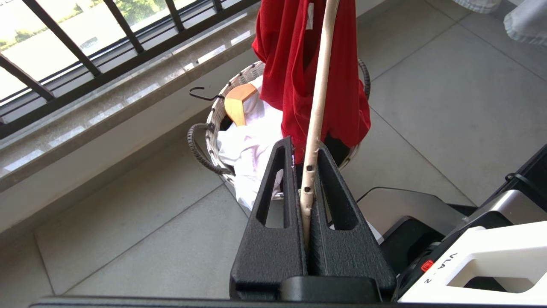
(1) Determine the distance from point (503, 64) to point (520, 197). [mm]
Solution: Approx. 775 mm
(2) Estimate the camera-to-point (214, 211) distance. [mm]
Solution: Approx. 924 mm
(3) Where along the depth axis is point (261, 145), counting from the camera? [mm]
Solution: Approx. 628 mm
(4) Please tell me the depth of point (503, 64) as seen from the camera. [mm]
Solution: Approx. 1090 mm
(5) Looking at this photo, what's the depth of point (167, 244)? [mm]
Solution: Approx. 889 mm
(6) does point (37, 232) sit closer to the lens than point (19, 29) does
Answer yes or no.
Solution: No
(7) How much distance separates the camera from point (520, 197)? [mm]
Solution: Approx. 581 mm
